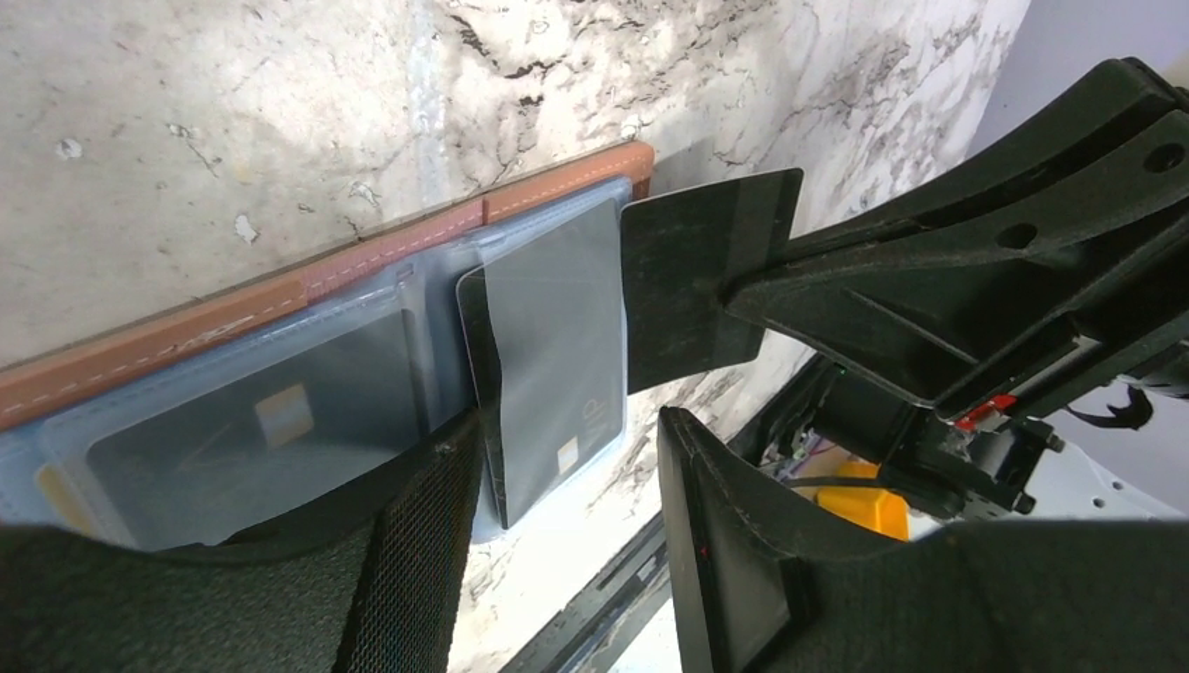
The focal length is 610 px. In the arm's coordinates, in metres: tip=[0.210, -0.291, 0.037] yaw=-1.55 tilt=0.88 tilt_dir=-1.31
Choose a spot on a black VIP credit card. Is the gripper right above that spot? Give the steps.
Black VIP credit card: pixel (246, 452)
Going straight down, the gripper lands at: (519, 387)
Offset right in the picture ~ -0.060 m
Offset up in the picture ~ 0.025 m (measured parallel to the ground, though from here the point appears below the landing spot)
Picture right, in the arm's axes = (cos(yaw), sin(yaw)) = (cos(-1.55), sin(-1.55)) = (0.021, -1.000)
Picture up, in the arm's axes = (-sin(yaw), cos(yaw)) = (1.000, 0.021)
Move = offset right * picture right + offset up * picture up = -0.060 * (0.021, -1.000) + 0.025 * (1.000, 0.021) = (0.024, 0.061) m
New position = tip + move = (0.210, -0.291) + (0.024, 0.061) = (0.234, -0.230) m
Distance to move = sqrt(0.024**2 + 0.061**2) = 0.066 m
Lined up (within 0.02 m)? 0.066 >= 0.02, so no
